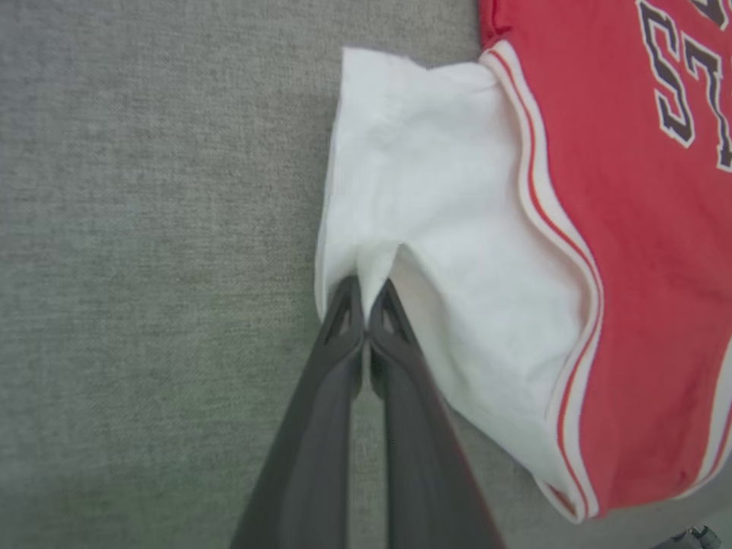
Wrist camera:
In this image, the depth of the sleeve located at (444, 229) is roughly 0.120 m.
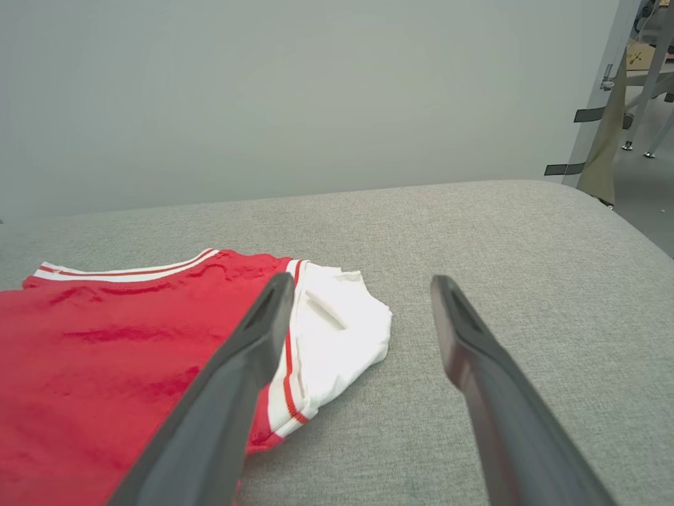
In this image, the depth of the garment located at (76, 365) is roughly 0.235 m.
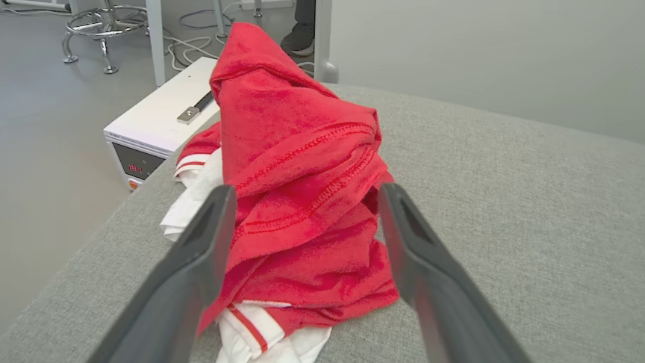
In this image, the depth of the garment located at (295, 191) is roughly 0.198 m.
